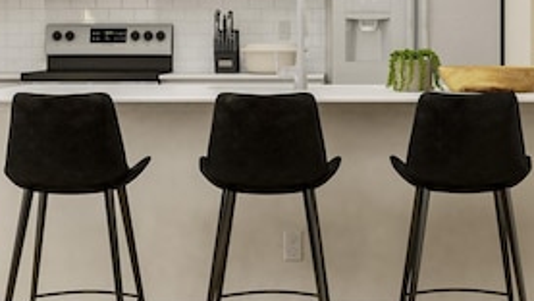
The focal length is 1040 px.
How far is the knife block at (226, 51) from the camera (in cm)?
659.4
